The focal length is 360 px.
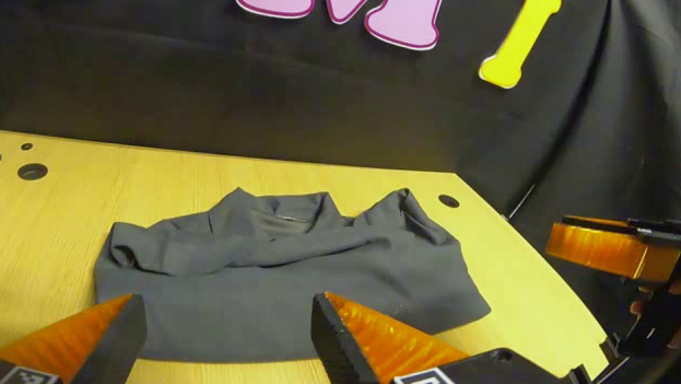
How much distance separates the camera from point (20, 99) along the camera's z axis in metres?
0.394

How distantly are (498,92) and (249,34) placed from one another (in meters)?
0.575

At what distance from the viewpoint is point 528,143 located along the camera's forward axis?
885 mm

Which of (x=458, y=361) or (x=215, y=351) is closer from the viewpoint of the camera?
(x=458, y=361)

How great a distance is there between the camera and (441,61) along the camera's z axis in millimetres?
615

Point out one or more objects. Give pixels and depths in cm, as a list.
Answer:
- garment [277,275]: 43.7 cm

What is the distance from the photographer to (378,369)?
101 mm

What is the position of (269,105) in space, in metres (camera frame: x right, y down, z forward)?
(-0.119, -0.169, 0.578)

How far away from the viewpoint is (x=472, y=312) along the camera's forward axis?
0.483 metres

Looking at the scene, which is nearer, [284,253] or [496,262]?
[284,253]

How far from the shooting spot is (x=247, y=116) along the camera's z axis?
58.2cm

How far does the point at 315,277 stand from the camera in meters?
0.454

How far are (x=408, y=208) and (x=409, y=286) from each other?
19.9cm

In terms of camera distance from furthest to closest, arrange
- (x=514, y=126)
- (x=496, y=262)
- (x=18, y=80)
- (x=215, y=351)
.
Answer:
(x=514, y=126)
(x=496, y=262)
(x=18, y=80)
(x=215, y=351)

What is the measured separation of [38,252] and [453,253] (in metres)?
0.601

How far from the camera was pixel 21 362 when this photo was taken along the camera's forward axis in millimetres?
62

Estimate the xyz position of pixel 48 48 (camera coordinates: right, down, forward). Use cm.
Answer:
(-43.2, -24.4, 35.0)

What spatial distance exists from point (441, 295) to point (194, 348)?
0.347 m
